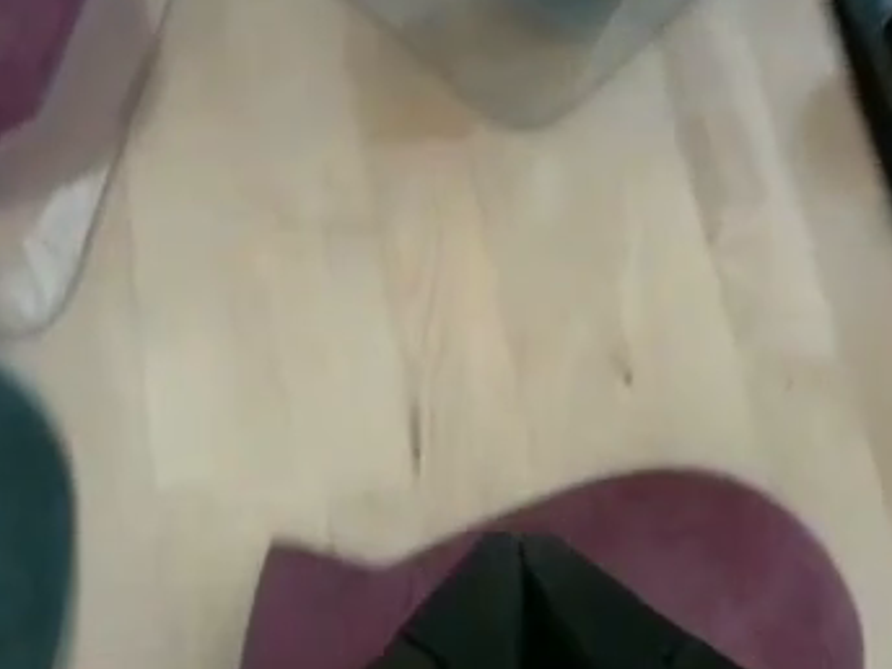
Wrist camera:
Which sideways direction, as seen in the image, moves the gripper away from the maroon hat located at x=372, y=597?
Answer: Right
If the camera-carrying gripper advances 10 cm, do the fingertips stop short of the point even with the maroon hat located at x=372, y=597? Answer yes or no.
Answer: Yes
